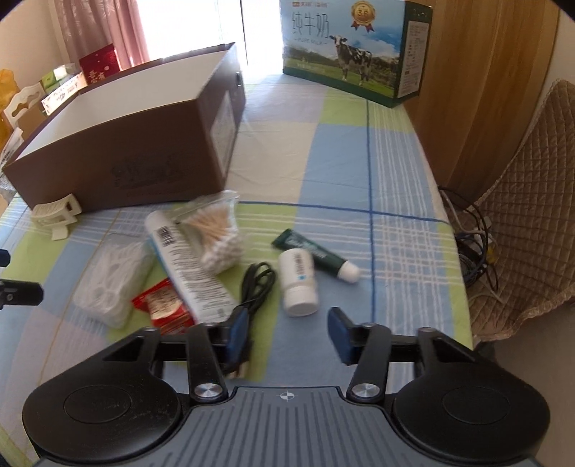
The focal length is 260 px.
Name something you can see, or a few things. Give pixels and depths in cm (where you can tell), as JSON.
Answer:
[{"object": "crinkly red sachet", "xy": [162, 305], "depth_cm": 17.6}, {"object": "coiled black cable", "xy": [257, 284]}, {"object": "smooth white bottle", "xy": [298, 284], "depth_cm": 19.1}, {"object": "dark green stick", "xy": [316, 255], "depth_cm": 22.0}, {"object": "soft white tube", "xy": [187, 262], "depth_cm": 20.9}]

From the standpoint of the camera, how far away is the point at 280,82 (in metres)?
0.470

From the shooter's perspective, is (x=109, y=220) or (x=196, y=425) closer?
(x=196, y=425)

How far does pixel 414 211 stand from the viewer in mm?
255

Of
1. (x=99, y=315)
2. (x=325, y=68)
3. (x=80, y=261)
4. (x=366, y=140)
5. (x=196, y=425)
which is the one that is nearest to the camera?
(x=196, y=425)

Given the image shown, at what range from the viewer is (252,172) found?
30.1 centimetres

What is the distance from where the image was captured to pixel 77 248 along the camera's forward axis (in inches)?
9.98

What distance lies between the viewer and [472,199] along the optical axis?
0.706 metres

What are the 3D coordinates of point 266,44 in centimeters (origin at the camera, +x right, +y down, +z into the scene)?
(-11.3, -114.6, 118.9)

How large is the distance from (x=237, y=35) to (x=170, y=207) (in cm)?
140.2

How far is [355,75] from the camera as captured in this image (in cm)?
39.0

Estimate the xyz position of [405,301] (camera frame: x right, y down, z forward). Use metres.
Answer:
(0.096, 0.043, 0.200)

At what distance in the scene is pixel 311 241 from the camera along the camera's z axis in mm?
232

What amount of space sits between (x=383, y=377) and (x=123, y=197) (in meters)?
0.316

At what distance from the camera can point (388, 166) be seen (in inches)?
11.71

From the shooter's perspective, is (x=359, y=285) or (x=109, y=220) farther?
(x=109, y=220)

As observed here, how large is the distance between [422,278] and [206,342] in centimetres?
19.5

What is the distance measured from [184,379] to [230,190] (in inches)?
7.39
